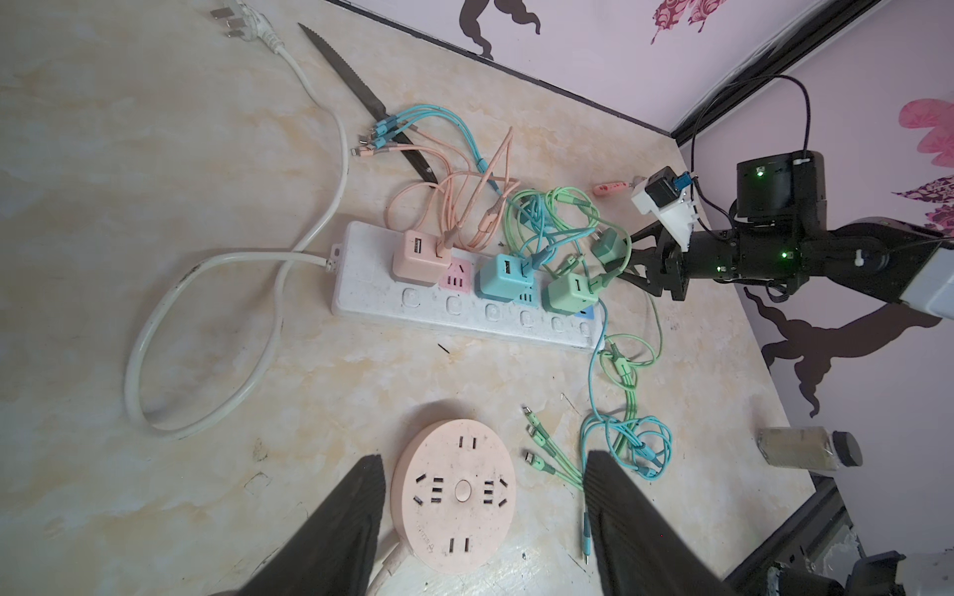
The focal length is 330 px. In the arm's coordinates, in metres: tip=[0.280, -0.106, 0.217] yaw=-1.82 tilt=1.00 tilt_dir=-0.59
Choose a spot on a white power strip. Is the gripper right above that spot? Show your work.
White power strip: pixel (445, 307)
Going straight down, the gripper lands at: (357, 463)
Offset right in the image ≈ 0.055 m
Offset up in the image ≈ 0.121 m
Image right, in the arm's axes = (cos(yaw), sin(yaw)) = (cos(-1.82), sin(-1.82)) = (-0.247, -0.969)
Image up, in the arm's axes = (-sin(yaw), cos(yaw)) = (0.969, -0.247)
Move = offset right × image right + offset up × image up = 0.055 × (-0.247, -0.969) + 0.121 × (0.969, -0.247) = (0.104, -0.083) m
Goal = tip + move = (0.280, -0.106) + (0.104, -0.083) = (0.384, -0.189) m
Length of the move = √(0.104² + (-0.083)²) = 0.133 m
Lined up (within 0.02 m)? 0.133 ≥ 0.02, so no
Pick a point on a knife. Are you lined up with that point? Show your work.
Knife: pixel (333, 56)
Going straight down, the gripper lands at: (357, 463)
Offset right in the image ≈ -0.087 m
Offset up in the image ≈ 0.380 m
Image right, in the arm's axes = (cos(yaw), sin(yaw)) = (cos(-1.82), sin(-1.82)) = (-0.247, -0.969)
Image up, in the arm's axes = (-sin(yaw), cos(yaw)) = (0.969, -0.247)
Move = offset right × image right + offset up × image up = -0.087 × (-0.247, -0.969) + 0.380 × (0.969, -0.247) = (0.390, -0.010) m
Goal = tip + move = (0.280, -0.106) + (0.390, -0.010) = (0.670, -0.116) m
Length of the move = √(0.390² + (-0.010)²) = 0.390 m
Lined up (within 0.02 m)? 0.390 ≥ 0.02, so no
